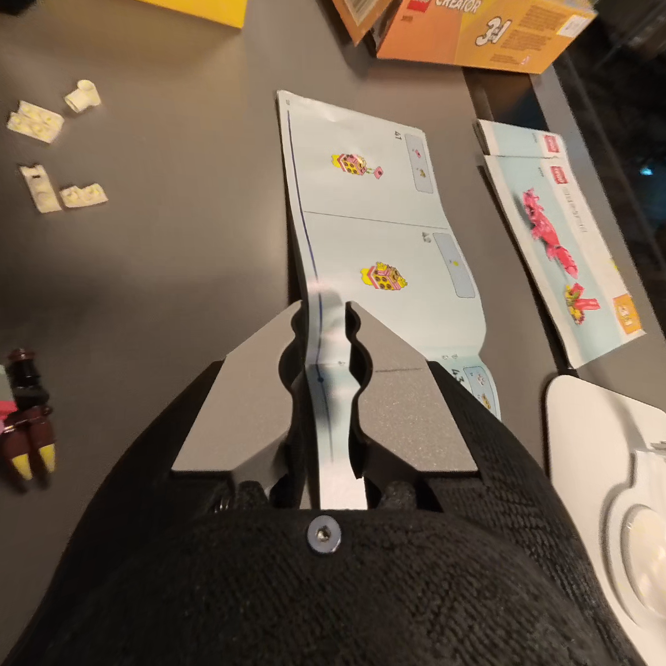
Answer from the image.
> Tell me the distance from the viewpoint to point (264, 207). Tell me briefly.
Estimated at 17.6 cm.
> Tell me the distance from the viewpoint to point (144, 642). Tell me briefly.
Estimated at 3.9 cm.
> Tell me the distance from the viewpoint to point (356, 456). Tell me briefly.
Estimated at 7.7 cm.
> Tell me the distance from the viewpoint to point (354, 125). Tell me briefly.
Estimated at 22.2 cm.
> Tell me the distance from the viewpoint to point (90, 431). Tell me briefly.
Estimated at 12.0 cm.
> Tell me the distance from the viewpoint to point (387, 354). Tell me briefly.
Estimated at 9.9 cm.
